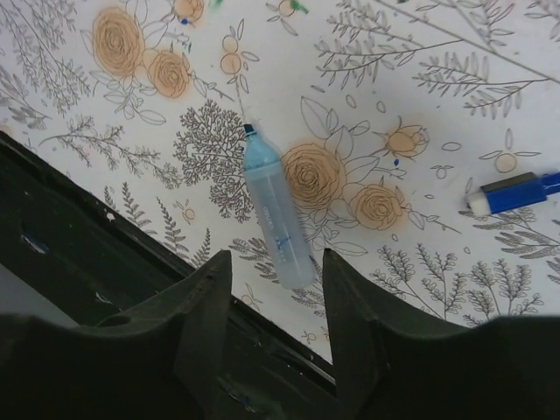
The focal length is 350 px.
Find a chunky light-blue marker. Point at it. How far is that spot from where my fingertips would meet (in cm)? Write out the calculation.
Where the fingertips would meet: at (277, 258), depth ≈ 14.9 cm
Chunky light-blue marker: at (265, 179), depth ≈ 19.4 cm
Ahead = object depth − fingertip depth = 19.4 − 14.9 = 4.5 cm
Right of the fingertips ≈ -0.7 cm
Down from the fingertips ≈ -3.8 cm
Distance = √(ahead² + right² + down²) = √(4.5² + (-0.7)² + (-3.8)²) = 5.9 cm
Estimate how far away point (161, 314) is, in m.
0.079
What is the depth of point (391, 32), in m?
0.160
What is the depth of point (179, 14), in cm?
19.2
